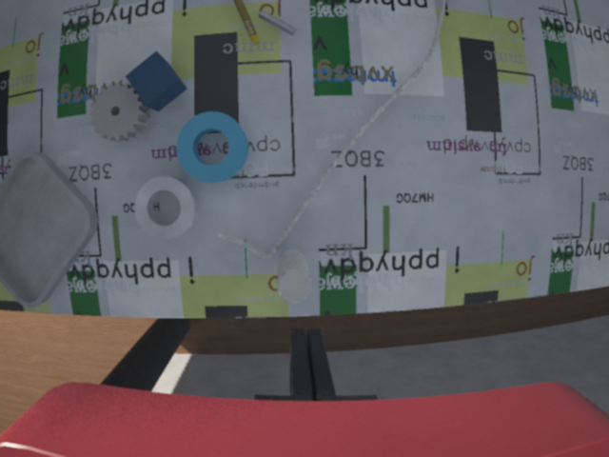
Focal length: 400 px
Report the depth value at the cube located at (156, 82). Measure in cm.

30.4 centimeters

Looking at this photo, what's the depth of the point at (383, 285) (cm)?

37.2 centimeters

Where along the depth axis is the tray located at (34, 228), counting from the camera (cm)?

34.5 centimeters

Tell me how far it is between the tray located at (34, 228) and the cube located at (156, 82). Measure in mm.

203 millimeters

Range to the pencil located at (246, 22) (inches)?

12.9 inches

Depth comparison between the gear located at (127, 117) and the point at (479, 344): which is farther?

the point at (479, 344)

